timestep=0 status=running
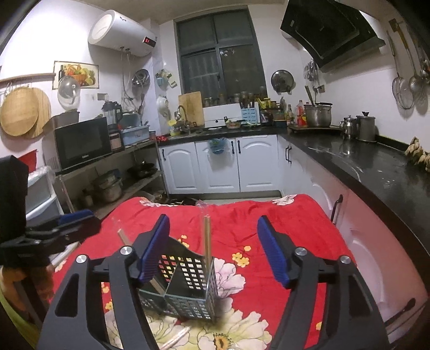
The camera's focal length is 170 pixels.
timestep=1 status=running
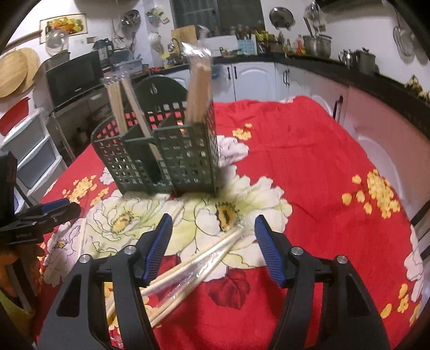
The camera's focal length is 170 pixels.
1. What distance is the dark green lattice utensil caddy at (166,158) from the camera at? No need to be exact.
~0.2 m
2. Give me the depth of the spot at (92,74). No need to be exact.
~0.7 m
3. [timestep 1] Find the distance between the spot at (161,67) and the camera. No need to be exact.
~1.7 m
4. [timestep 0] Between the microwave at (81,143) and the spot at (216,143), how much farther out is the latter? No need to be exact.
~0.8 m
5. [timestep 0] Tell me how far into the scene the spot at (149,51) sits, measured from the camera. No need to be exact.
~1.5 m
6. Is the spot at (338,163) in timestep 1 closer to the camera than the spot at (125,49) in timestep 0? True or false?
true
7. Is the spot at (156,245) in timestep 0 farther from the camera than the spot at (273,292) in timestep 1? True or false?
false
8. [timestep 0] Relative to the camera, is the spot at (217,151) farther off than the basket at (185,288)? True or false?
true
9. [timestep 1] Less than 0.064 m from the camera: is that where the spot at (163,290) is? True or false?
false
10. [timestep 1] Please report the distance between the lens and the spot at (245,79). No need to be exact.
~1.4 m
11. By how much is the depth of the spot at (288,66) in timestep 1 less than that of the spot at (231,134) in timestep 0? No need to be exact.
0.7 m
